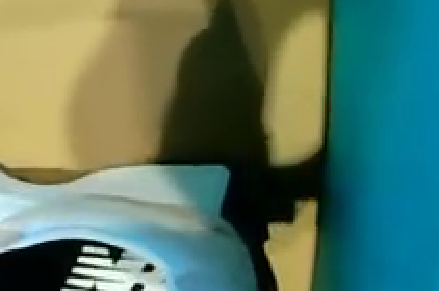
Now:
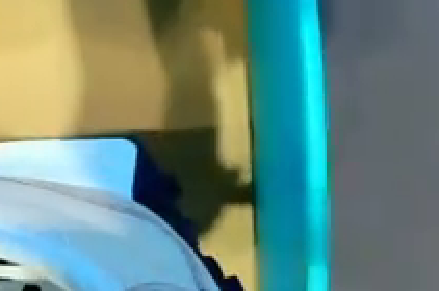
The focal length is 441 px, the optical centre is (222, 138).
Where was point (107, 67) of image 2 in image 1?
[146, 59]
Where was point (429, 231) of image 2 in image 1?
out of view
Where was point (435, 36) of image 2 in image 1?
out of view
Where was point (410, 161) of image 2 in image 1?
out of view
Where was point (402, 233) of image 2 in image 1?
out of view
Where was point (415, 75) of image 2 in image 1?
out of view
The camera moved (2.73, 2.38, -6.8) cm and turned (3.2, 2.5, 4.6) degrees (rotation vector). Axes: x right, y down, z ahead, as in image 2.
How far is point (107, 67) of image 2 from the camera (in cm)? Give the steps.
Same point in image 1: (146, 59)
Lens distortion: small
With the camera's turn undone = (146, 59) rotated by (-3.2, -2.5, -4.6) degrees = (122, 91)
Shift in y = 91 - 67 = 24 px
Pixels from centre = 91 - 138 = -47 px
Depth = (focal length · move down - pixels from centre · move ahead) / shift = (441 · 2.38 - (-47) · (-6.8)) / 24 = (1049.58 - 319.6) / 24 = 729.98 / 24 = 30.4 cm
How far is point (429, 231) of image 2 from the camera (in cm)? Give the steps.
Same point in image 1: out of view, so can't triangulate
Depth by eye ≈ 33.2 cm
